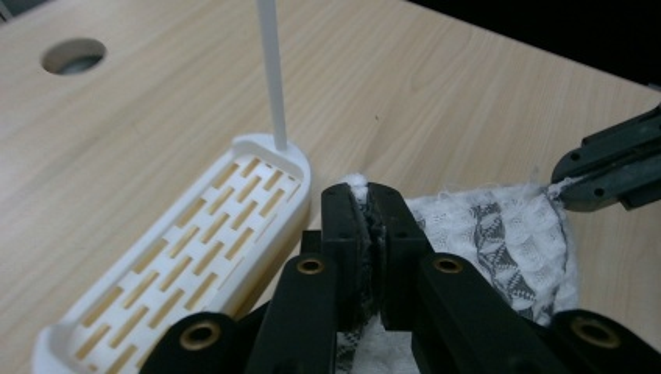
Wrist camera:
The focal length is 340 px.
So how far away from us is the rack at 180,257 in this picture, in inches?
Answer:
Seen from the camera, the rack at 180,257 lies at a depth of 7.2 inches.
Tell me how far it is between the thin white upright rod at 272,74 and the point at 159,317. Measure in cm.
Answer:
The distance separating the thin white upright rod at 272,74 and the point at 159,317 is roughly 13.2 centimetres.
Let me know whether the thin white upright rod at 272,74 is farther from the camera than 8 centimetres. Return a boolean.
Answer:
True
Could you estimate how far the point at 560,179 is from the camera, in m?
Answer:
Along the camera's viewing axis, the point at 560,179 is 0.138 metres out.
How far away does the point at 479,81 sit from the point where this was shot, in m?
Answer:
The range from the camera to the point at 479,81 is 0.302 metres.
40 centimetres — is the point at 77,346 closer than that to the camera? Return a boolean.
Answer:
True
